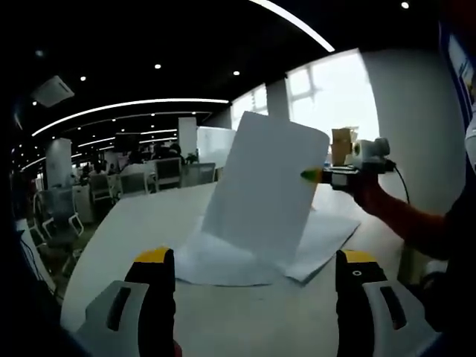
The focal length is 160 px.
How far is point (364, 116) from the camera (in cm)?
182.1
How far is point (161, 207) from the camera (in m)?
0.635
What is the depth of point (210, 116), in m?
6.044
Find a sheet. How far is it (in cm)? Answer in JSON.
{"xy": [262, 198], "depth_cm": 33.2}
